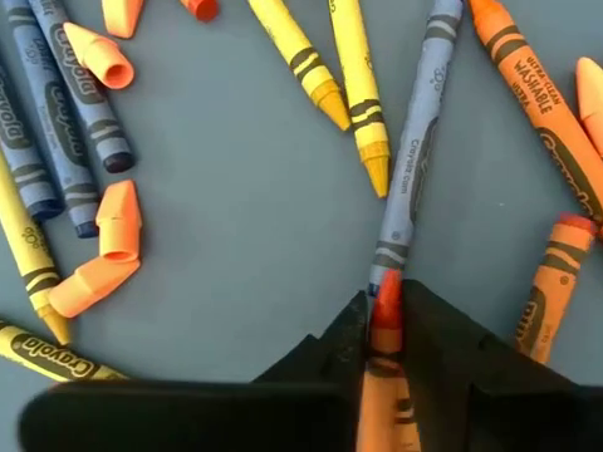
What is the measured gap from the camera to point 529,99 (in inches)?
3.85

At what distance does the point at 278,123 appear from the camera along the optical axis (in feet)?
0.390

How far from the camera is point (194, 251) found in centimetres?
12.3

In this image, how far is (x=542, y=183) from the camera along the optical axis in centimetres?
10.1

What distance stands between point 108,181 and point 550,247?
4.99 inches

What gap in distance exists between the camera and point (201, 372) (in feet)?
0.395

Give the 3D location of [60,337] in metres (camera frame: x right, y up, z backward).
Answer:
(-0.072, -0.034, -0.127)

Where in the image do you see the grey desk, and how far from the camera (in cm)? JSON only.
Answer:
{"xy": [229, 225], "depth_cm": 12.1}

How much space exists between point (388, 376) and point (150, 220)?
3.25 inches

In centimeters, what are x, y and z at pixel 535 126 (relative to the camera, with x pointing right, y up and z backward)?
(6.0, 2.5, -9.9)

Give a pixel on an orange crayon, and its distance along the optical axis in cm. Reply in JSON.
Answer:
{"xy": [563, 150], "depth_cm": 9.5}

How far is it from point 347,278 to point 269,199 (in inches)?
1.25

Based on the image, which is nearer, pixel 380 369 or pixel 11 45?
pixel 380 369

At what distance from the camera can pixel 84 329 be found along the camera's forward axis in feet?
0.427

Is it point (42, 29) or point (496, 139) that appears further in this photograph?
point (42, 29)

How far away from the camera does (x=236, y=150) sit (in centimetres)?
12.1

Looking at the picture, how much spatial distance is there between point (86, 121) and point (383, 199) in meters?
0.092

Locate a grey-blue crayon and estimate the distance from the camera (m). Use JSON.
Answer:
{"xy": [415, 138], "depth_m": 0.102}

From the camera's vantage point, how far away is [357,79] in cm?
10.8

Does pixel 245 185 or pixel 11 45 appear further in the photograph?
pixel 11 45
